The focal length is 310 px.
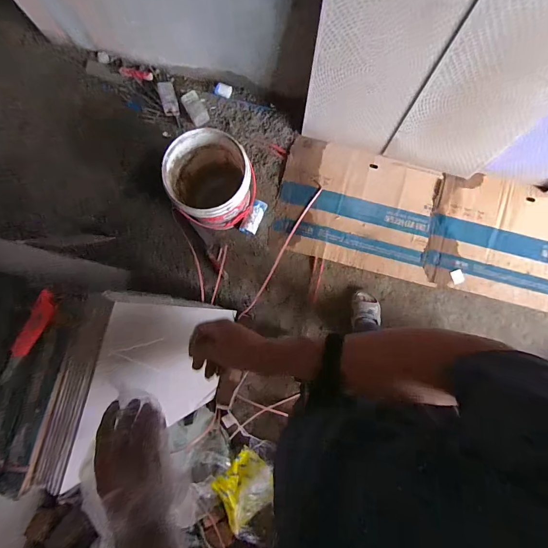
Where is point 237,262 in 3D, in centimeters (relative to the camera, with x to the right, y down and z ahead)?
(-16.5, -5.1, 142.2)

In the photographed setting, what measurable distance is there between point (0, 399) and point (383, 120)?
1.458 metres

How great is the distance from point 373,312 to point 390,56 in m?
0.907

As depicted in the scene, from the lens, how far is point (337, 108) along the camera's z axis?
128.0 cm

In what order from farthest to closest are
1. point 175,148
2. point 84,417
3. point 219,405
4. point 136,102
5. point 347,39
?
point 136,102 → point 219,405 → point 175,148 → point 347,39 → point 84,417

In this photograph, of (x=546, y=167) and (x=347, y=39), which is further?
(x=546, y=167)

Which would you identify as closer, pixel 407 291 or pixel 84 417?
pixel 84 417

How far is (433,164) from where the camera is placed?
1398 mm

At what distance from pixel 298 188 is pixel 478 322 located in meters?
0.965

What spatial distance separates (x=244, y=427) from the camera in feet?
4.317

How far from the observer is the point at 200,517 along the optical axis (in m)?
1.234

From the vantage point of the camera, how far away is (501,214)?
1.415 meters

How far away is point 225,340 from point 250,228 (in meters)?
1.001

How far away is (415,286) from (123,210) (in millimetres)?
1402

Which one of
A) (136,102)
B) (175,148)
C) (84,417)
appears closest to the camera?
(84,417)

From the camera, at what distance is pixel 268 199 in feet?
4.853

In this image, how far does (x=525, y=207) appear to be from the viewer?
1.402 m

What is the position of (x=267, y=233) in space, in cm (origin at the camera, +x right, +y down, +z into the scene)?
(-3.0, -18.7, 144.9)

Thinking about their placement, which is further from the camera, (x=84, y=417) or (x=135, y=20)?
(x=135, y=20)

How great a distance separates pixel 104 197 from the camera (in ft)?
4.671

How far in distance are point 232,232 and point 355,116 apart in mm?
700

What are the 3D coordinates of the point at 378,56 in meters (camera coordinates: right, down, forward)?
(0.341, -0.709, 1.042)

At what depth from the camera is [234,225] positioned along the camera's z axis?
1.414m
